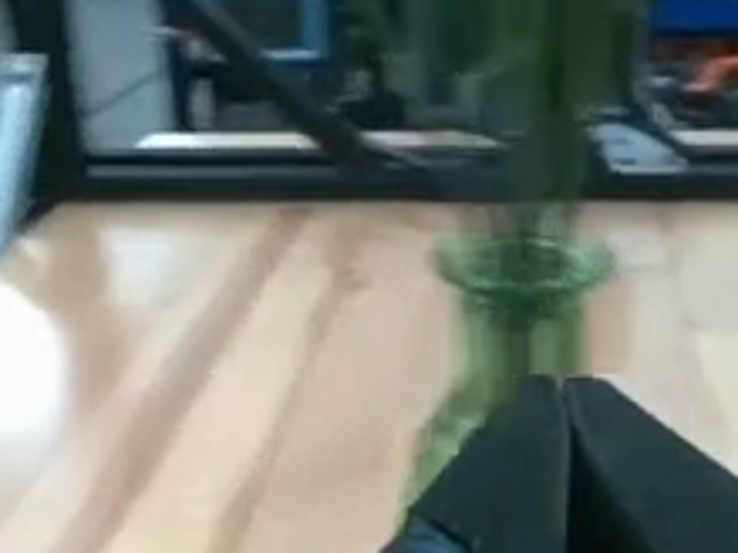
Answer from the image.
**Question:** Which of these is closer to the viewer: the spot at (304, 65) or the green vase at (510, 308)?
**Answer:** The green vase at (510, 308) is in front.

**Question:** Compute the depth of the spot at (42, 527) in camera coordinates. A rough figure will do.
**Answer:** 17 inches.

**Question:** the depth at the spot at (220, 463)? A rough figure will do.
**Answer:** Approximately 18 inches.

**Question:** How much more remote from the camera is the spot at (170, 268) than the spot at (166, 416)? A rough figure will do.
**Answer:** By about 7 inches.

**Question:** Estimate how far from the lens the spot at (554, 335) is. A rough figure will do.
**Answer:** The spot at (554, 335) sits about 11 inches away.

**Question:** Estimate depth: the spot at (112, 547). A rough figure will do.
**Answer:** It's 16 inches away.

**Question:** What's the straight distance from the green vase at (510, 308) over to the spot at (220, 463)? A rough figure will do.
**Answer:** I'd say 8 inches.

